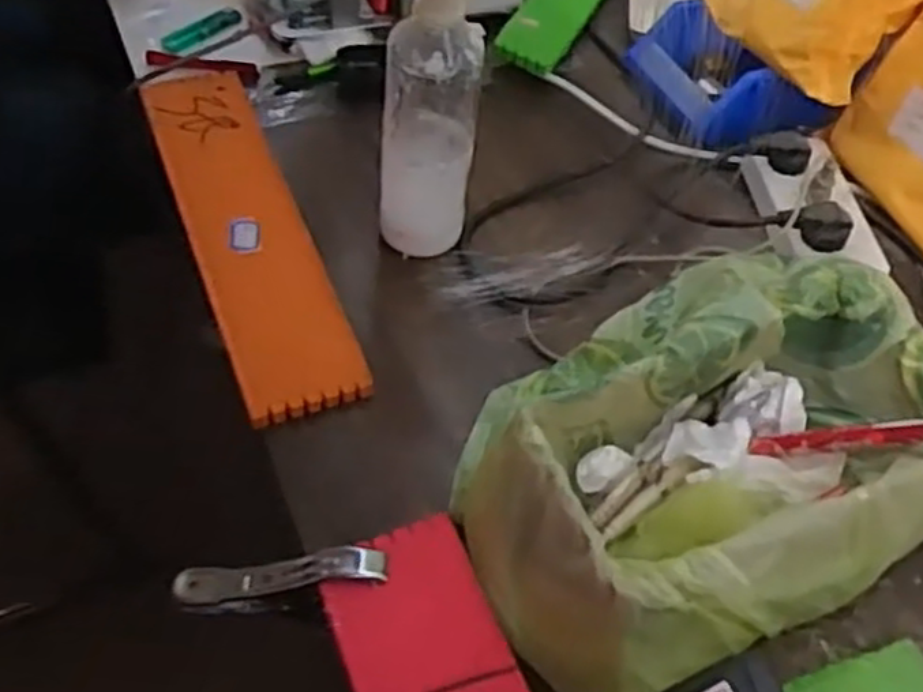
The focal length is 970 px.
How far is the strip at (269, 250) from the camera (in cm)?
74.0
